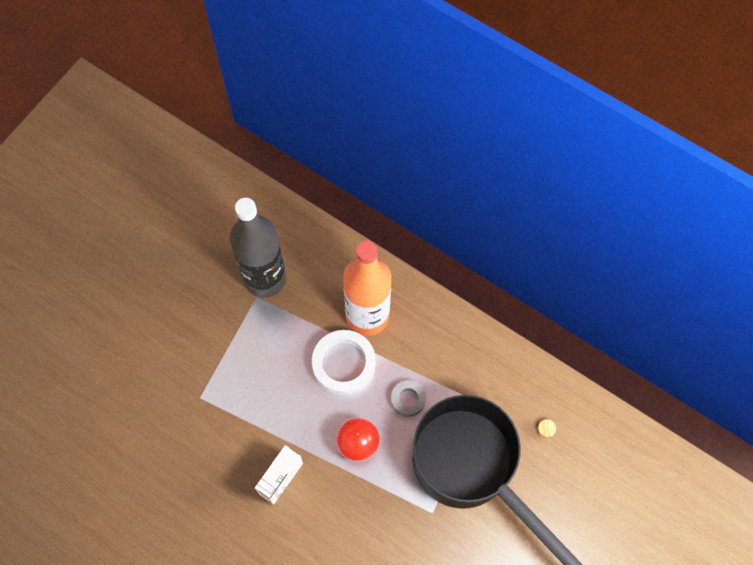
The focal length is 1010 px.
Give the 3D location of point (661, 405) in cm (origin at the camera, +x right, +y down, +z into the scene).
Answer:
(70.5, 30.5, 249.5)

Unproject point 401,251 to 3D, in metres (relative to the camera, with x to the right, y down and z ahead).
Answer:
(0.064, -0.080, 2.631)

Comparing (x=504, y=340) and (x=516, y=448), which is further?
(x=504, y=340)

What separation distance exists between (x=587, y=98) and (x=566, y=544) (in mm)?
733

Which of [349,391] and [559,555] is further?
[349,391]

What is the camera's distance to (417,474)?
1.62 metres

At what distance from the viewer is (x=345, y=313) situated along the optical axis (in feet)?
5.66

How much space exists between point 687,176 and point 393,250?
3.480 ft

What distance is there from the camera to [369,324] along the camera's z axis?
1692 mm

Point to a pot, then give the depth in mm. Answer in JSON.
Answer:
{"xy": [474, 461], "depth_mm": 1671}

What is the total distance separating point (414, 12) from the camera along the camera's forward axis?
177.8cm

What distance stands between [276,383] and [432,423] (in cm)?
27.3

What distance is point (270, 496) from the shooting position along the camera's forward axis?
1.58 meters

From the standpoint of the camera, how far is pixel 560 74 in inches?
66.19

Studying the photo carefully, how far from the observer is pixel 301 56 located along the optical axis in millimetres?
2186

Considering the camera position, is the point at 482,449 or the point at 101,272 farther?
the point at 101,272

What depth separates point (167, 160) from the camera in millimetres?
1864

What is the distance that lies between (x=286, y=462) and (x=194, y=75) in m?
1.53
